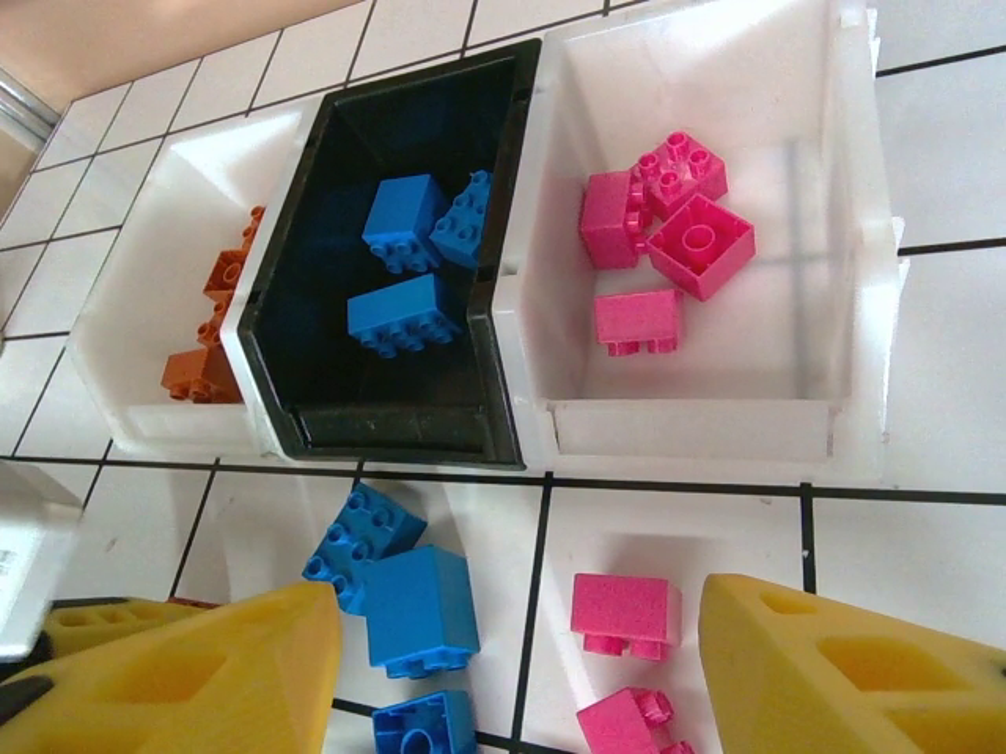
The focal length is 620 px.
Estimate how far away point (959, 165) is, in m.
0.253
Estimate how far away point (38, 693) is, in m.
0.061
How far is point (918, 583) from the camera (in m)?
0.199
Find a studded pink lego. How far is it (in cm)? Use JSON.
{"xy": [620, 611], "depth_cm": 20.2}
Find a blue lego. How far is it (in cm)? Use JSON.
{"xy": [420, 608], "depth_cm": 23.0}
